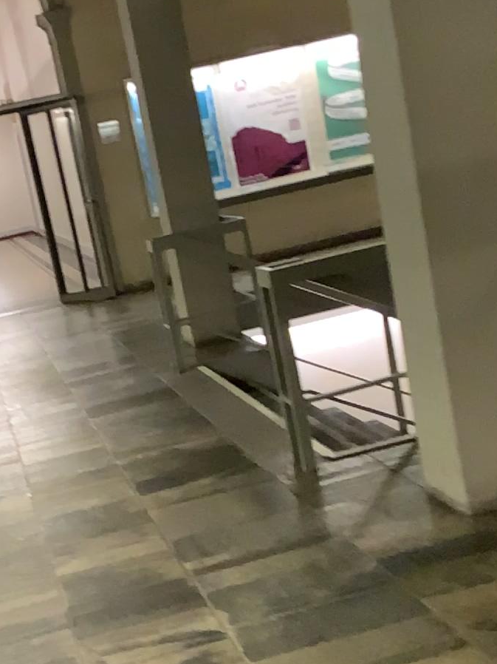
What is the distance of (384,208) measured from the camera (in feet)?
13.6

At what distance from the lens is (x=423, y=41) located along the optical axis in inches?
156

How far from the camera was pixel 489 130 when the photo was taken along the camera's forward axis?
13.2 feet

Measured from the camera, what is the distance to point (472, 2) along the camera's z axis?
391 centimetres

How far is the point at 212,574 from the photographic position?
161 inches

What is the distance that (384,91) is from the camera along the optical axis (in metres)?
4.05

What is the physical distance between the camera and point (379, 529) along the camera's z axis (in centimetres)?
421
